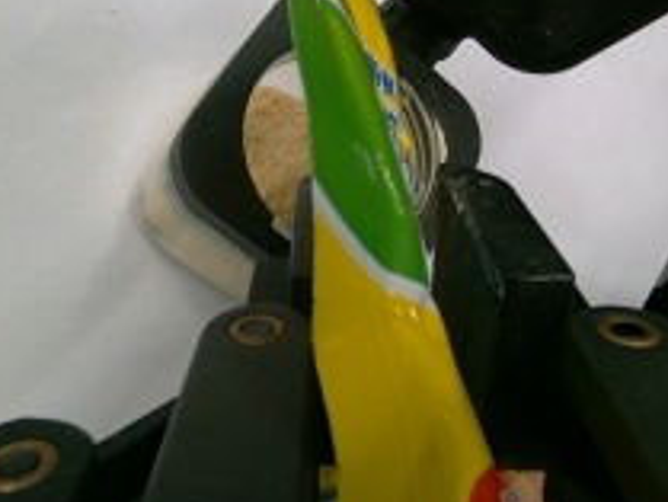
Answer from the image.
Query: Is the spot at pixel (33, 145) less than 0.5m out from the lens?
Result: Yes
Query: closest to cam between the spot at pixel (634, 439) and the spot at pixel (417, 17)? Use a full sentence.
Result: Comparing the spot at pixel (634, 439) and the spot at pixel (417, 17), the smaller distance from the camera belongs to the spot at pixel (634, 439).
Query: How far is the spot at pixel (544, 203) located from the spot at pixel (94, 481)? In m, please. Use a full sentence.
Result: The spot at pixel (544, 203) and the spot at pixel (94, 481) are 0.283m apart.
